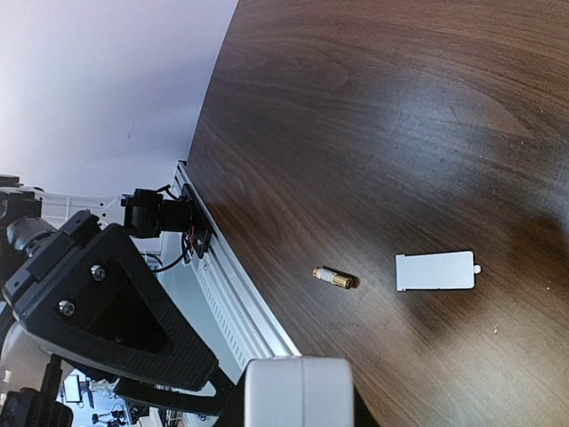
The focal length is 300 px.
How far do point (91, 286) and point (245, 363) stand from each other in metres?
0.327

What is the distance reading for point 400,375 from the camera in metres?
0.198

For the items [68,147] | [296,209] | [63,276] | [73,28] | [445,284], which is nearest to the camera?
[63,276]

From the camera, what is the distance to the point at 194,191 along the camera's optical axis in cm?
60.8

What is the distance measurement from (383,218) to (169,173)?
627 mm

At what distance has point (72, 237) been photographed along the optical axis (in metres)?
0.115

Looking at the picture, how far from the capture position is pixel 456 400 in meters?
0.157

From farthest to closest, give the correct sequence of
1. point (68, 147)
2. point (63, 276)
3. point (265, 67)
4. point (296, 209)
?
point (68, 147) > point (265, 67) > point (296, 209) > point (63, 276)

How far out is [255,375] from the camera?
0.242 ft

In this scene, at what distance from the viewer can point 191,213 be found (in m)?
0.561

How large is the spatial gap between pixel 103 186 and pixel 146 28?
0.391m

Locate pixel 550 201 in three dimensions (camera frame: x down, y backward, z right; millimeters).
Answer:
(-6, -127, 150)

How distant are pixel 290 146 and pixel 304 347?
221mm

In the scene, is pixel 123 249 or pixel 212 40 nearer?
pixel 123 249

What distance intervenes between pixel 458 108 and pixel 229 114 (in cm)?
39.6

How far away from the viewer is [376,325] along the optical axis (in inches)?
8.83

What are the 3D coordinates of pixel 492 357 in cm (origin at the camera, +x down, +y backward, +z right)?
(9.2, -14.5, 12.8)

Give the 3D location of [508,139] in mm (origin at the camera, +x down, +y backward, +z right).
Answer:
(-45, -150, 137)

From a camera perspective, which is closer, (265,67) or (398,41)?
(398,41)

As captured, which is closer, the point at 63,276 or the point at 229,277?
the point at 63,276

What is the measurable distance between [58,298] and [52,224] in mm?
398

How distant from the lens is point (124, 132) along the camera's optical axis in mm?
615

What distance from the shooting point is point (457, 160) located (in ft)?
0.593
